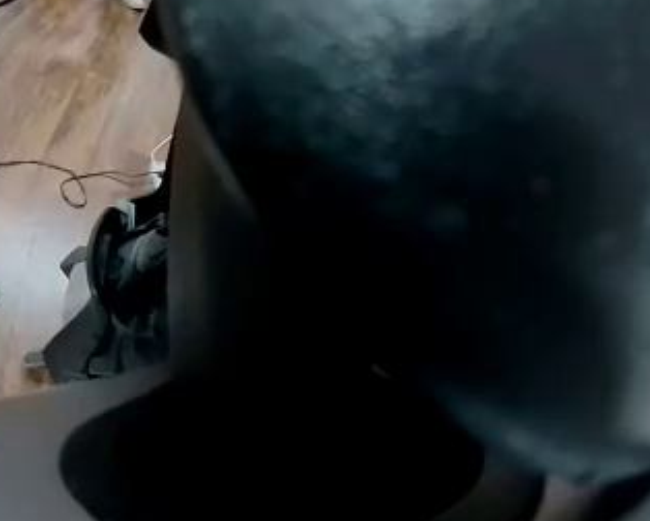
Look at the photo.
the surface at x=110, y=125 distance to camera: 1.036 m
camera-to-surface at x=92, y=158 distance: 0.941 m
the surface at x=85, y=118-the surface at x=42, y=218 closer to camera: the surface at x=42, y=218
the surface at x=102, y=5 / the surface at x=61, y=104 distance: 0.899 m
